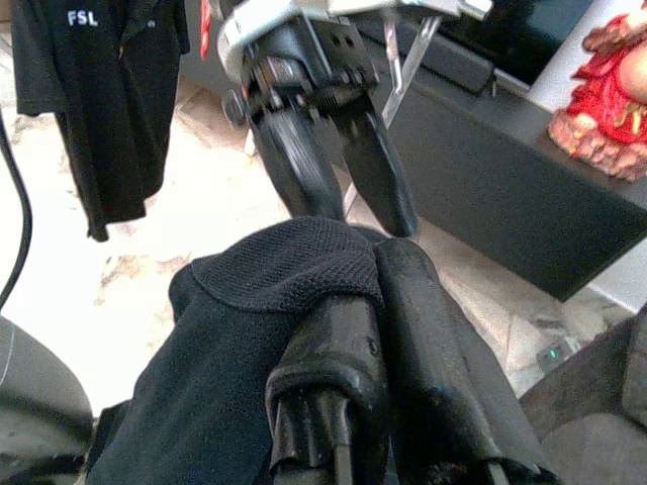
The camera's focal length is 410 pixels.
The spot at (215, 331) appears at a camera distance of 9.5 cm.
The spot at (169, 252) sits 107.2 cm from the camera.
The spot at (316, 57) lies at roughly 16.1 cm from the camera.
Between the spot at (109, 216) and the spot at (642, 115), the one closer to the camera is the spot at (109, 216).
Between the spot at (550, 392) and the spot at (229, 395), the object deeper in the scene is the spot at (550, 392).
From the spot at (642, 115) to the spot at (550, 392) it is 72.2 cm.
